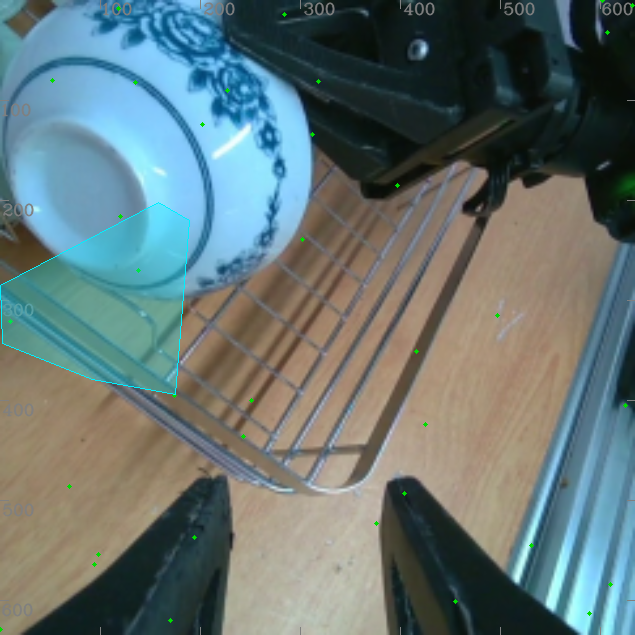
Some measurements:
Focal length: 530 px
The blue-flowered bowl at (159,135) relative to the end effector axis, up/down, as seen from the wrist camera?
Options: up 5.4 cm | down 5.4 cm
up 5.4 cm
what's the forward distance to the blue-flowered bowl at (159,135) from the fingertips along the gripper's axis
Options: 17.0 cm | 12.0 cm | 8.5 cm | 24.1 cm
8.5 cm
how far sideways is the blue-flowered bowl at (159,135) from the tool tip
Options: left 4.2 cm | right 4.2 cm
left 4.2 cm
